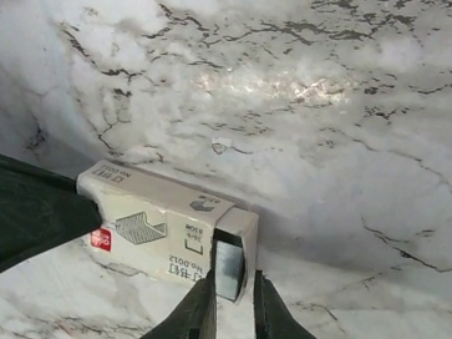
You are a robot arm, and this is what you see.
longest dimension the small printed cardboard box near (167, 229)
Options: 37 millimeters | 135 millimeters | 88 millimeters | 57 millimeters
57 millimeters
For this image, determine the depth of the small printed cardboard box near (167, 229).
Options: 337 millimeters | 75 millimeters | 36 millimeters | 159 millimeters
159 millimeters
